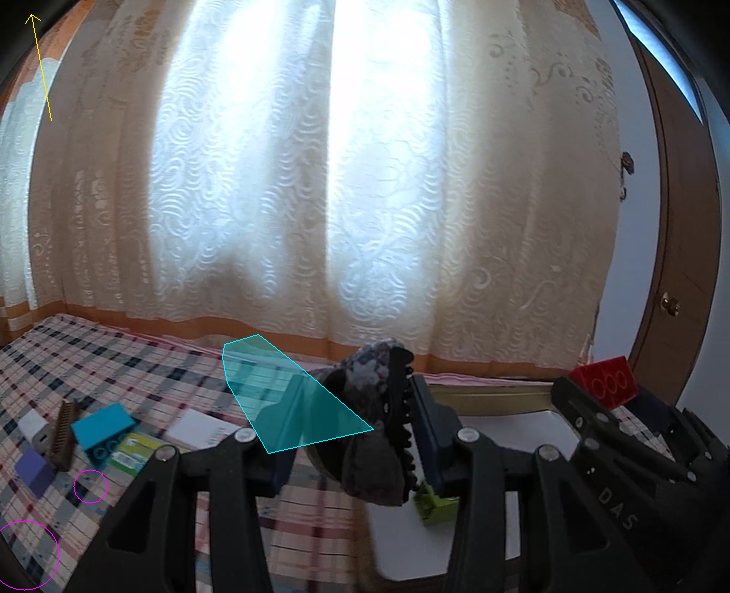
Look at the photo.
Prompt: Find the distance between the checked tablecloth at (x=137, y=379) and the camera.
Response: 0.268 metres

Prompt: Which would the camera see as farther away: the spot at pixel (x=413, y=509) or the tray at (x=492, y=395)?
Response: The tray at (x=492, y=395)

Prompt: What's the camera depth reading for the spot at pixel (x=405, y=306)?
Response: 0.355 metres

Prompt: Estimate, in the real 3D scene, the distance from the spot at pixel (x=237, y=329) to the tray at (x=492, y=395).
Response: 0.366 metres

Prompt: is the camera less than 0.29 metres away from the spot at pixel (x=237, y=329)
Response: No

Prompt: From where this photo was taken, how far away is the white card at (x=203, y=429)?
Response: 0.203 metres

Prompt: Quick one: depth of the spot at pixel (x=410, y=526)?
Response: 0.164 metres

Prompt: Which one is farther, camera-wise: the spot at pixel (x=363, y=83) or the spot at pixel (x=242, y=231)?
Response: The spot at pixel (x=242, y=231)

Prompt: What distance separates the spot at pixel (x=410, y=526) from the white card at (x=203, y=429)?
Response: 0.190 metres

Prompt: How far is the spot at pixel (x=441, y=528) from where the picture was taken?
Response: 0.161 metres

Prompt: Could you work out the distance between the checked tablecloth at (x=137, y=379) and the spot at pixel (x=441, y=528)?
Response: 0.373 metres

